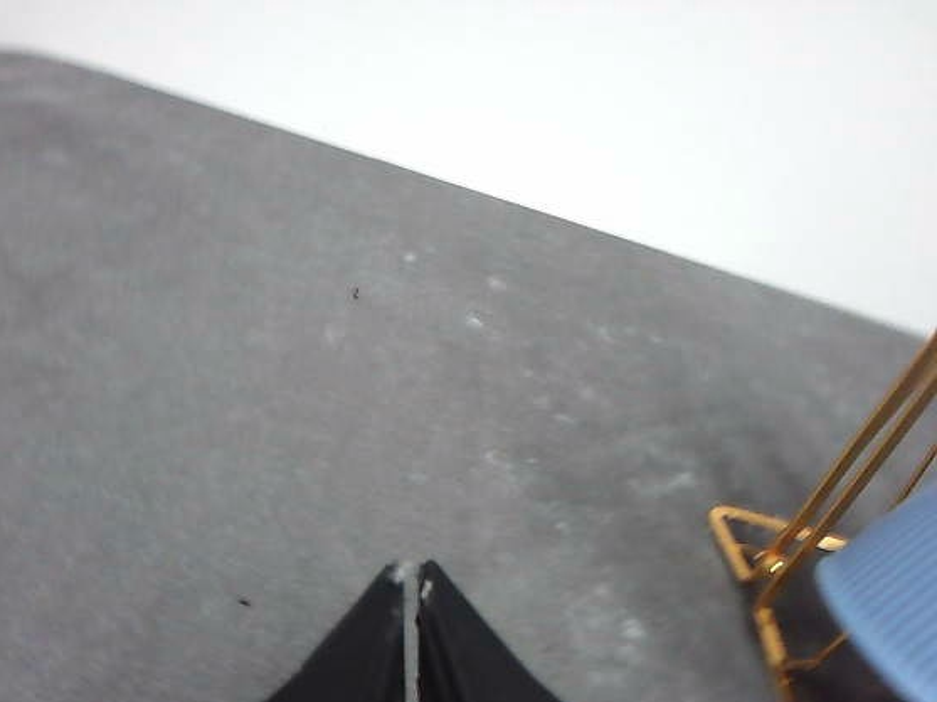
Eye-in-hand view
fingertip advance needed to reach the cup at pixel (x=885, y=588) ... 12 cm
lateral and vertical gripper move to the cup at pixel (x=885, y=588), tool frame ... 16 cm right and 8 cm down
